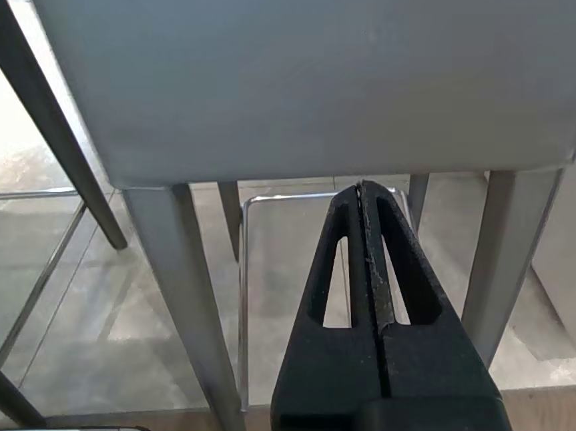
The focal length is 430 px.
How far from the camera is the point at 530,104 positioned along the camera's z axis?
0.971ft

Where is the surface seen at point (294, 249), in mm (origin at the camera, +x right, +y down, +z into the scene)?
(16, 80, 1024)

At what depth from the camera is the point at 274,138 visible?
0.322 metres

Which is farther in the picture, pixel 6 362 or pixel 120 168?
pixel 6 362

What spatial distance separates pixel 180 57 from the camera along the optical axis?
28.3 centimetres

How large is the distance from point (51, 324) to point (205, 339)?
58.2 centimetres

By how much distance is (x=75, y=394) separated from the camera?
0.808 metres

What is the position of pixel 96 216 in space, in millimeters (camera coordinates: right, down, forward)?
(-414, 1, 979)

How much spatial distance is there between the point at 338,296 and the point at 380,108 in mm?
667

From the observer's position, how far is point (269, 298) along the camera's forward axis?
92.7 centimetres

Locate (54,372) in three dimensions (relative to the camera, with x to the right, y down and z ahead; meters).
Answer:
(-0.434, 0.293, 0.846)

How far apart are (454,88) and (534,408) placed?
0.666 meters

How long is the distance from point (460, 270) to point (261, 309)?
17.54 inches

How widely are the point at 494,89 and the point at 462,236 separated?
0.788 m

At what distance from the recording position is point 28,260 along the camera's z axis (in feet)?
3.496

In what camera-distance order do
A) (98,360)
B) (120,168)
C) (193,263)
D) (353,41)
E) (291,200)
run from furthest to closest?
(291,200) > (98,360) > (193,263) > (120,168) > (353,41)

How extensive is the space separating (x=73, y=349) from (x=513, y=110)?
2.902 feet

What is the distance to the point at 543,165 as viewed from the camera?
13.14 inches

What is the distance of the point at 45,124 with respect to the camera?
2.647ft

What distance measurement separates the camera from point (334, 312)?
892mm

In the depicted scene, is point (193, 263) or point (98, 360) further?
point (98, 360)

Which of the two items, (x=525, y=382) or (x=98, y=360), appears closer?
(x=525, y=382)

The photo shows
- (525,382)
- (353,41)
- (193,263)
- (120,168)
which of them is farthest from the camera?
(525,382)
